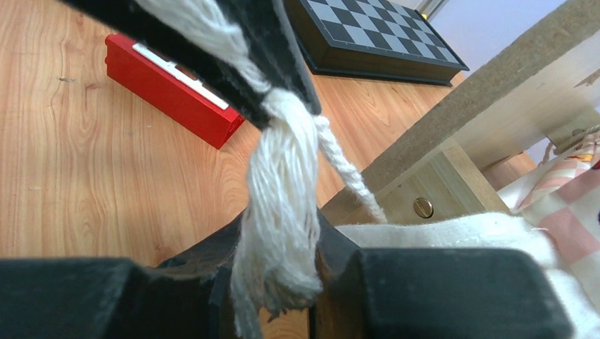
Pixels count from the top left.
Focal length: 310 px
Q1. From the camera, how far is the spot at pixel (x=415, y=130) in cm? No need to be exact.
A1. Somewhere near 12cm.

Q2. Depth estimate for the spot at pixel (x=558, y=48), please. I need it in cm. No need to be exact.
A2. Roughly 9cm.

Q3. Please tell me whether the spot at pixel (x=350, y=79) or the spot at pixel (x=276, y=323) is farther from the camera.
A3. Farther: the spot at pixel (x=350, y=79)

Q4. what depth is the spot at pixel (x=21, y=123) at
I need it in cm. No need to be exact.
A4. Looks like 17cm.

Q5. From the viewpoint of this shot, is the spot at pixel (x=167, y=161) under 50cm away? Return a boolean.
A5. True

Q6. From where this photo was taken, how far away is the spot at pixel (x=577, y=205) in cm? No need to be exact.
A6. About 10cm.

Q7. Straight-line distance, the spot at pixel (x=558, y=48) to the spot at pixel (x=21, y=123) in cm? No need to be exact.
A7. Somewhere around 25cm.

